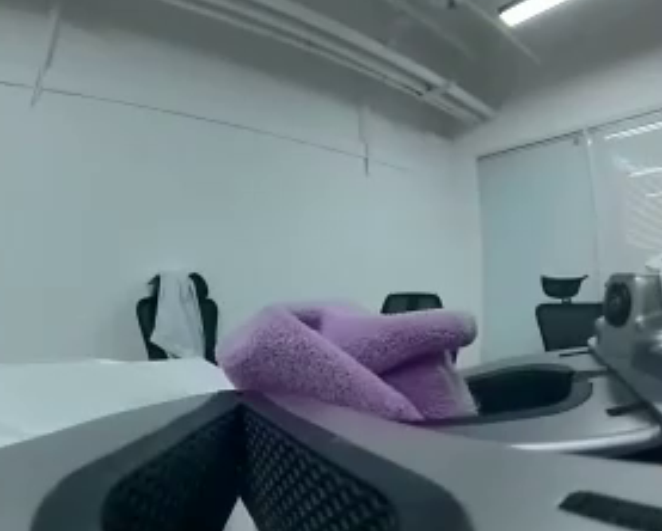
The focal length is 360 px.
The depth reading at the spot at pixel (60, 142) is 1.51 m.
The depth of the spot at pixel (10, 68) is 1.28 m.
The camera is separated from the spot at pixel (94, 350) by 1.66 m.
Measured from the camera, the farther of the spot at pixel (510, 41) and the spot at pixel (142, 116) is the spot at pixel (510, 41).
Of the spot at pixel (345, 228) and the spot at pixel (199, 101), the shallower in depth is the spot at pixel (199, 101).
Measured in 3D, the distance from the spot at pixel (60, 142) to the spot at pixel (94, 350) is 1.18 m.
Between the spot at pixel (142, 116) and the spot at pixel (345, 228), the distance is 1.66 m.
